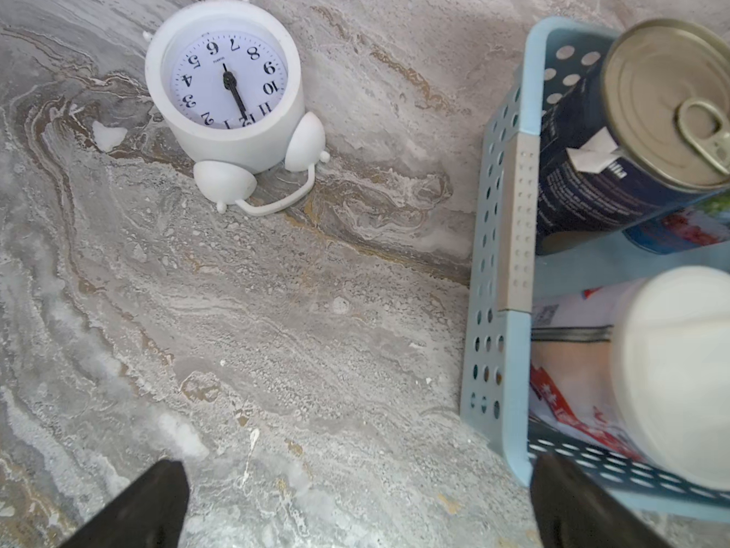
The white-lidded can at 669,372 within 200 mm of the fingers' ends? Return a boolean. True
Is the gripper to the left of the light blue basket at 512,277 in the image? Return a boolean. True
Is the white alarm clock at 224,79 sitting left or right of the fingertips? Left
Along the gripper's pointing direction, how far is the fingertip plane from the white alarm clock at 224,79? 17.6 cm
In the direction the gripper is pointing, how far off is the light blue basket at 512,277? 7.5 cm
